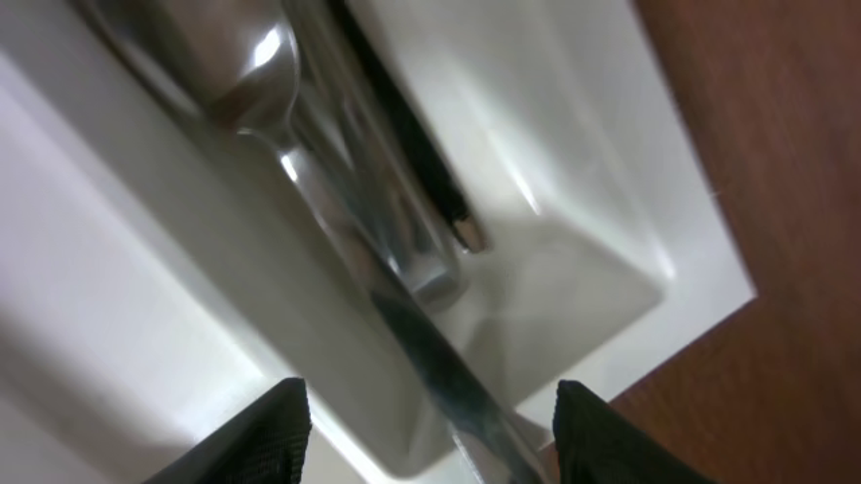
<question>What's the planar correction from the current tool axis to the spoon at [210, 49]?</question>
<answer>5.2 cm to the left / 7.0 cm up.</answer>
